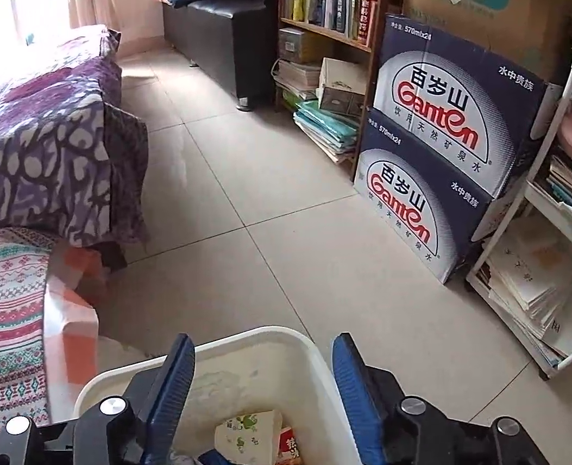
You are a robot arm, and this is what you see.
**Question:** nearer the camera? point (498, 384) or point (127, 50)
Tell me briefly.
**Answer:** Point (498, 384) is closer.

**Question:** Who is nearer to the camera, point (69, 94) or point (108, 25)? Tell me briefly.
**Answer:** The closer one is point (69, 94).

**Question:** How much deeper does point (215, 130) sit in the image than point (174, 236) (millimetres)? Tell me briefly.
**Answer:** Point (215, 130) is 353 mm farther back.

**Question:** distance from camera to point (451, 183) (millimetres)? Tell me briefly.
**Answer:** Somewhere near 574 mm.

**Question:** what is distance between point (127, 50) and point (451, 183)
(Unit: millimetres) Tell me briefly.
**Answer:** approx 2274 mm

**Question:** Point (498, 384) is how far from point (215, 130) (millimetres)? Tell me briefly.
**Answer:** Roughly 1069 mm in a straight line.

